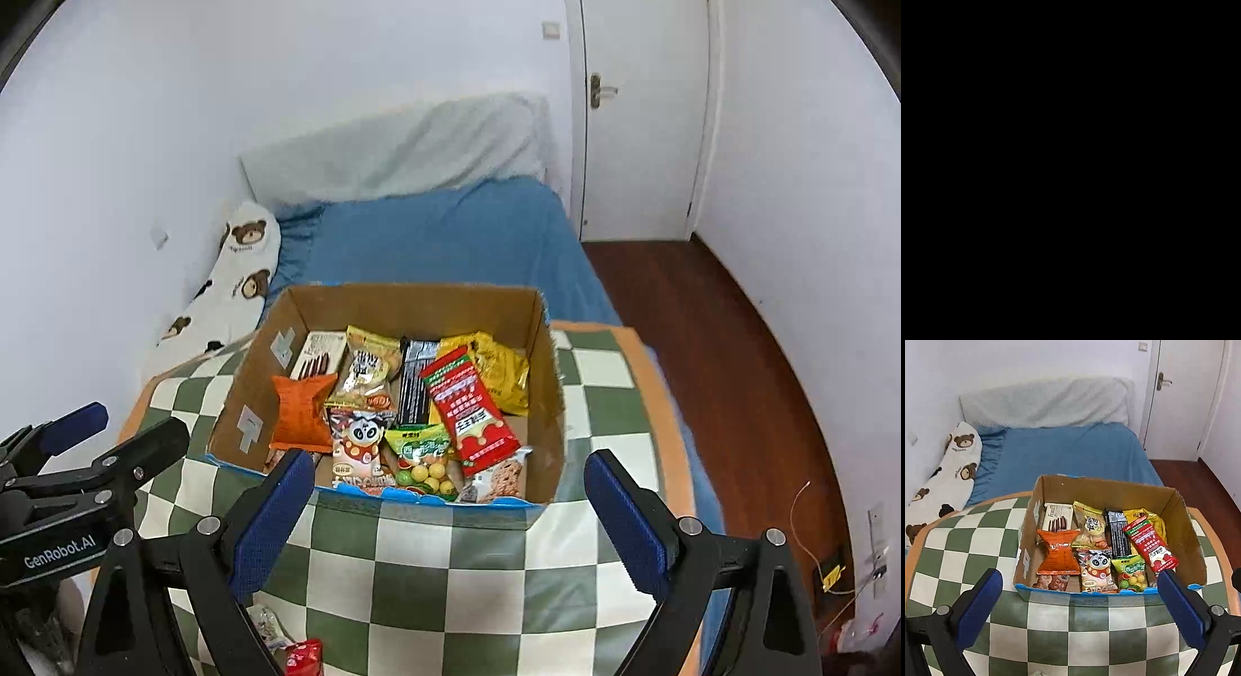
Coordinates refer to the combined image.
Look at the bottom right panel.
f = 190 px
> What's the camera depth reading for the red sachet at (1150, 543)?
Approximately 35.7 centimetres.
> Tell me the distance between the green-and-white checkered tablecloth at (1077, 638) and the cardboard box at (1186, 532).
Approximately 30.5 centimetres.
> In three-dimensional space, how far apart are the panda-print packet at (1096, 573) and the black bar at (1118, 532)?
Approximately 10.5 centimetres.
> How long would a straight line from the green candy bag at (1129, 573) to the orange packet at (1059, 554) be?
Approximately 13.6 centimetres.
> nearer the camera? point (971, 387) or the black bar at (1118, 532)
The black bar at (1118, 532).
